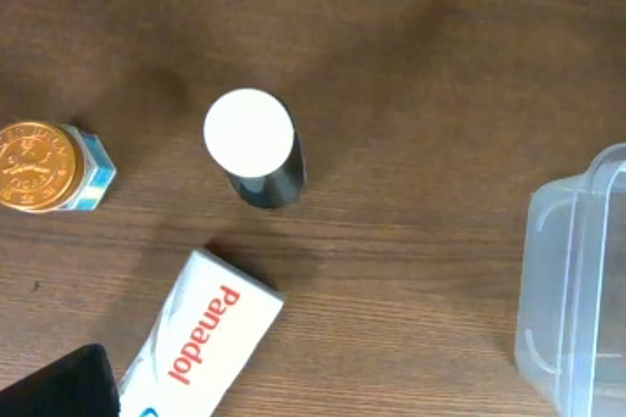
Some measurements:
### When you look at this picture and think about how far things are from the camera, which would you say is nearer, the white cap at pixel (251, 146) or the gold-lidded jar at pixel (41, 167)?
the white cap

### the white cap at pixel (251, 146) how wide
It's about 1.2 in across.

